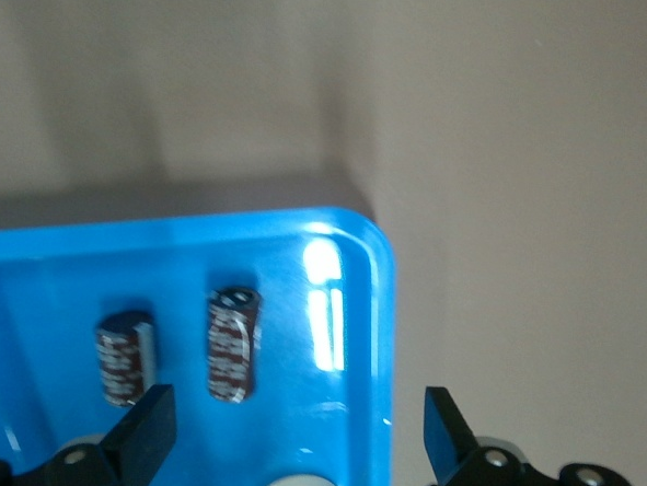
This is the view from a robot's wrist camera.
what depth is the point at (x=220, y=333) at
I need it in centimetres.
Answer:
Depth: 22.8 centimetres.
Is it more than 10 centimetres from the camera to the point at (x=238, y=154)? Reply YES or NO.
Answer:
YES
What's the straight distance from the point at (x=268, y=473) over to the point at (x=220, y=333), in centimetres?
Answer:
roughly 13.9 centimetres
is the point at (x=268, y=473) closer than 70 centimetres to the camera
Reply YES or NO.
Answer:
YES
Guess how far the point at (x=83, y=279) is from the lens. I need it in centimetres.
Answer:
That's 23.6 centimetres.
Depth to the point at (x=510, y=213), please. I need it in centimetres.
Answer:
It's about 25.6 centimetres away.
